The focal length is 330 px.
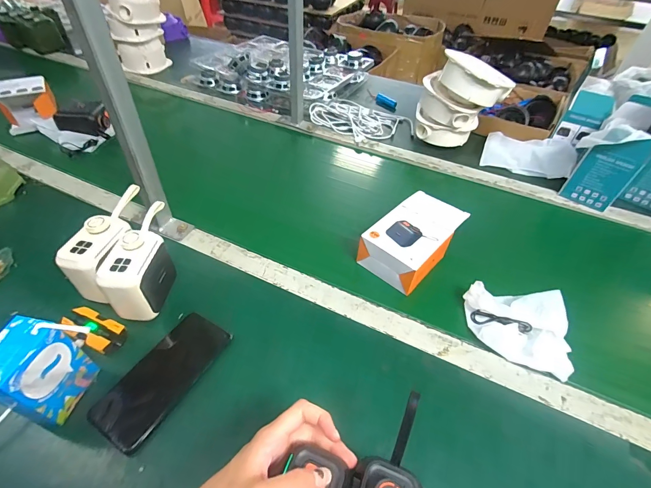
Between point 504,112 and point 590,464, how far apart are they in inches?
31.04

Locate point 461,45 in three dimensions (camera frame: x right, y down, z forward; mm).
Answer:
(894, -1310, 2196)

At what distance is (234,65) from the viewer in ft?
3.091

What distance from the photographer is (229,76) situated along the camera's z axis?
1.002 meters

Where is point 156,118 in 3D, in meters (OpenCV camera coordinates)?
(-0.563, -0.417, 1.108)

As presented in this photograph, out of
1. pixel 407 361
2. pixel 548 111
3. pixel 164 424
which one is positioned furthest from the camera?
pixel 548 111

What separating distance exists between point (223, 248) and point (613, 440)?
562 mm

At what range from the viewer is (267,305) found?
1.554 feet

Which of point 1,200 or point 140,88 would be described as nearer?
point 1,200

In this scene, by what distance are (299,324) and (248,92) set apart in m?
0.770

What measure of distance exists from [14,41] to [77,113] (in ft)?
2.252

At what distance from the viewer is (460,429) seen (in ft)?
1.207

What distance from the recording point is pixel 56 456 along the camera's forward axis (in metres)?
0.335

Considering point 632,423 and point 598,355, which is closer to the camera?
point 632,423

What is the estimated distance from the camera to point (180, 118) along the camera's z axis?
1.122 meters

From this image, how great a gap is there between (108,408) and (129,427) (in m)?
0.038

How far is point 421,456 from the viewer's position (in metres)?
0.353

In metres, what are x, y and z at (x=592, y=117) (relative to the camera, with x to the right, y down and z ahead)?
(0.580, -0.274, 0.722)

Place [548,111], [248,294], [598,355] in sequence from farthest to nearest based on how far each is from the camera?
[548,111] → [598,355] → [248,294]

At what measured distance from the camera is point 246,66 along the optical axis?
3.097 feet

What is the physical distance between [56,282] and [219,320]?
0.285 meters

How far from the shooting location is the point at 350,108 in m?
0.906

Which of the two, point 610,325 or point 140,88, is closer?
point 610,325
